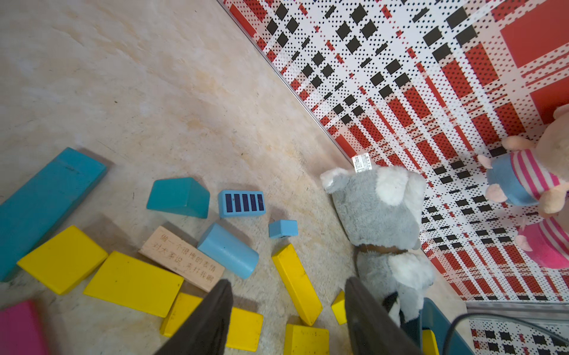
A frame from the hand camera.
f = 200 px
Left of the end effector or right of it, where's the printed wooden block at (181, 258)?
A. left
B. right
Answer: A.
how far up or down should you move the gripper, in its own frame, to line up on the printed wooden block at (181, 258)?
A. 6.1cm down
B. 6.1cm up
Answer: A.
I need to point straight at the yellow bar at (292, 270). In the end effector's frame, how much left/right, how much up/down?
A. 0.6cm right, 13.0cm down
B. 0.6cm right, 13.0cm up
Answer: A.
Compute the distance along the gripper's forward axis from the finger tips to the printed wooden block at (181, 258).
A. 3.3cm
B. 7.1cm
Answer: B.
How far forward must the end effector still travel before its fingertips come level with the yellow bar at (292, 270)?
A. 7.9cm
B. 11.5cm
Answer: B.
